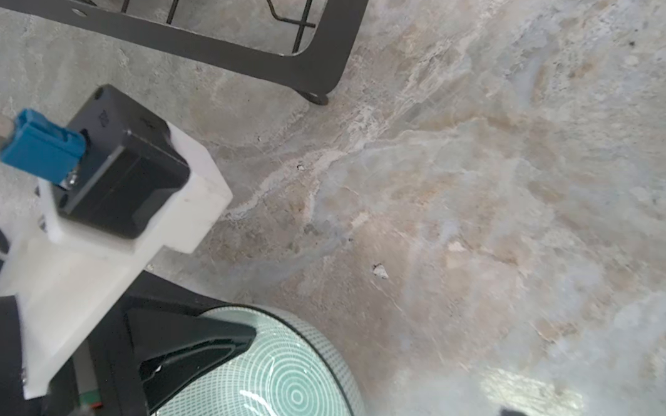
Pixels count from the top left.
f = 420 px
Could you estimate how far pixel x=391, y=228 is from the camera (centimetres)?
Approximately 24.3 centimetres.
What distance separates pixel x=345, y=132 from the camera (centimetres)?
Approximately 25.3 centimetres.
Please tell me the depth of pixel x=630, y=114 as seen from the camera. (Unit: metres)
Roughly 0.221 metres from the viewpoint.
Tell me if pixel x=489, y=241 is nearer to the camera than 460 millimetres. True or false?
True
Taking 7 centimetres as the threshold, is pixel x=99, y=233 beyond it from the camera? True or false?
True
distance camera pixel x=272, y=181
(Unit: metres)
It's 0.261 metres away.
